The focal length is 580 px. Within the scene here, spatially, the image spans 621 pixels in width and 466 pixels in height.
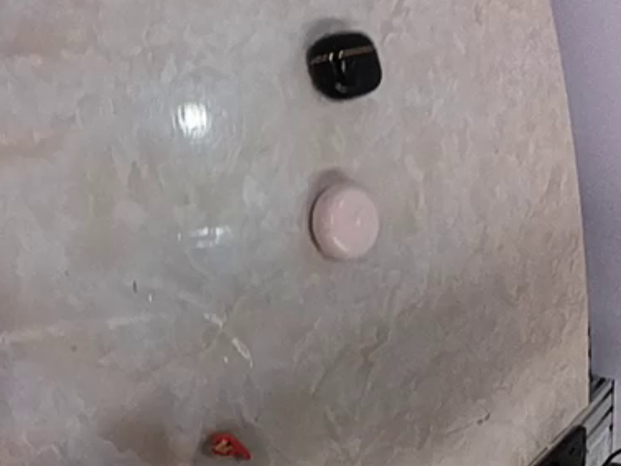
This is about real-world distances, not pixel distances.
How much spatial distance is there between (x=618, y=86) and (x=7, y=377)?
708mm

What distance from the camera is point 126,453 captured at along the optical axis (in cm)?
28.4

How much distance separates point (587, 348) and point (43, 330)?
627mm

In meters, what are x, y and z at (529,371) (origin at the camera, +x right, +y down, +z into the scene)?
(0.225, 0.142, 0.559)

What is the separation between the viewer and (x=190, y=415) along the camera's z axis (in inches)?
12.25

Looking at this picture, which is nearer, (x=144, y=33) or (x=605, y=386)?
(x=144, y=33)

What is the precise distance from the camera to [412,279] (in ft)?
1.43

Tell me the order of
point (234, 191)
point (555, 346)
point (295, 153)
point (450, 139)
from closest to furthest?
1. point (234, 191)
2. point (295, 153)
3. point (450, 139)
4. point (555, 346)

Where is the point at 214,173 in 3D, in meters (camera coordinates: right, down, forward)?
(-0.054, -0.033, 0.324)

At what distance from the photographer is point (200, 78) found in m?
0.32

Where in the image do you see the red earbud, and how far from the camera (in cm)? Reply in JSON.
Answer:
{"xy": [224, 447], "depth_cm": 31.7}

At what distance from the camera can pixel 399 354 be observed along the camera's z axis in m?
0.42

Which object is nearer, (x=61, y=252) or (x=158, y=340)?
(x=61, y=252)

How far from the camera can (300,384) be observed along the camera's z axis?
0.36 metres

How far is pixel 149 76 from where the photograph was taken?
0.974 ft

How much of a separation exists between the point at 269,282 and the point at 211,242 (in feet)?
0.15

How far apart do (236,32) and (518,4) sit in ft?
1.23

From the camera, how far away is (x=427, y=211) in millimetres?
447
